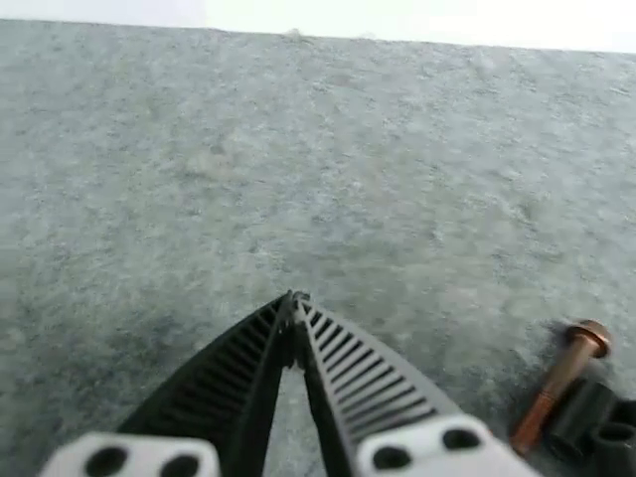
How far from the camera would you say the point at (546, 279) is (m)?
around 0.238 meters
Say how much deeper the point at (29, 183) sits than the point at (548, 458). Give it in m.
around 0.082 meters
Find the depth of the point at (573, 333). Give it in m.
around 0.212 meters
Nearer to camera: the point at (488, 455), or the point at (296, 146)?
the point at (488, 455)
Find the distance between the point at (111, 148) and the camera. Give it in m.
around 0.287 meters
